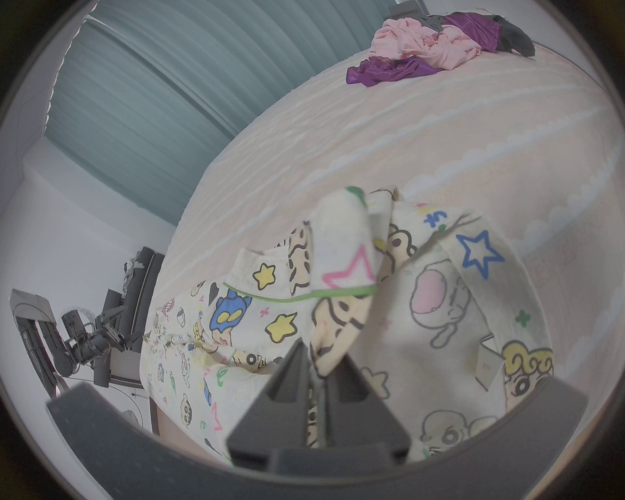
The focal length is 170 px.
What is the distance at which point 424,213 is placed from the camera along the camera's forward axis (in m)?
0.08

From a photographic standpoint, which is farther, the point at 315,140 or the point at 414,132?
the point at 315,140

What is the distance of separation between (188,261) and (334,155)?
38.9 cm

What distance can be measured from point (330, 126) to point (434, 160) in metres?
0.19

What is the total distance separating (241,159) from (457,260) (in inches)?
23.06

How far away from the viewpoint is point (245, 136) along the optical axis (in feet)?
2.29

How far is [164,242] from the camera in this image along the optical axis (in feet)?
5.58

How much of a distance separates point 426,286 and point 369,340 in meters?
0.05

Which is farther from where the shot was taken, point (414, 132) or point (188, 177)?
point (188, 177)

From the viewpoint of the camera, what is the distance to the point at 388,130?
157mm

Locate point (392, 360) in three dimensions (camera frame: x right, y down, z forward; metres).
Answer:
(0.045, 0.062, 0.078)

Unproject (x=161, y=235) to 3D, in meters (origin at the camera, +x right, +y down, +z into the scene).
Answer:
(-1.932, -0.198, 1.679)

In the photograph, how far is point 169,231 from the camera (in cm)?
180.4

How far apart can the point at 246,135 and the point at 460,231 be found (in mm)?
942

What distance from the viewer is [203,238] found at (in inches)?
13.54

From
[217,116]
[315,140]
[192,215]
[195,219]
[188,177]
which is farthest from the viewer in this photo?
[188,177]

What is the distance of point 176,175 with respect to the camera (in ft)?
4.70

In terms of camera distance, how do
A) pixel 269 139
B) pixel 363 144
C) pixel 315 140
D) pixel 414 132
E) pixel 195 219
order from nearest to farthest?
pixel 414 132
pixel 363 144
pixel 315 140
pixel 269 139
pixel 195 219

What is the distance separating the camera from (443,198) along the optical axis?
0.324ft

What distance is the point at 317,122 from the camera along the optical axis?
0.27m

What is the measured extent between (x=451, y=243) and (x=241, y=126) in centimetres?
168.1

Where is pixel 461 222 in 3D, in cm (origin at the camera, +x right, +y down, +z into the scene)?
(8.3, -1.6, 7.4)
